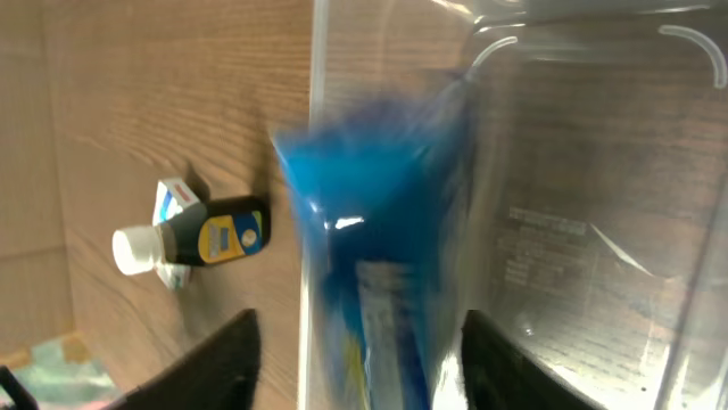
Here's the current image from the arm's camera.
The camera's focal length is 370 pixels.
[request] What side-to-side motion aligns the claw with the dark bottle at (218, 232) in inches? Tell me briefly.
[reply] It's 4.3 inches to the left.
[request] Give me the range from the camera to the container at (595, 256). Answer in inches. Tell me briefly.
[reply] 6.6 inches, roughly.
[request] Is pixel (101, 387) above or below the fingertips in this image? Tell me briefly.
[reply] Pixel (101, 387) appears below the fingertips in the image.
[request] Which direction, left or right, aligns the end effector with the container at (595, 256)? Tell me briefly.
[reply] Going by the photo, right.
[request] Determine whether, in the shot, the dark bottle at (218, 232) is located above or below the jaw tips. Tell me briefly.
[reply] The dark bottle at (218, 232) appears above the jaw tips in the shot.
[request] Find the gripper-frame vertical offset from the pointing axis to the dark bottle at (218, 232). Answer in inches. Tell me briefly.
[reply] Move 2.5 inches down.
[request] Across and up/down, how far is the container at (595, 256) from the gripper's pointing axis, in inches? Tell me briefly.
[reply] Shift 4.2 inches to the right and 0.8 inches down.
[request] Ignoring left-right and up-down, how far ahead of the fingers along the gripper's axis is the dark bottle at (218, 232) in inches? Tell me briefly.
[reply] 6.7 inches ahead.
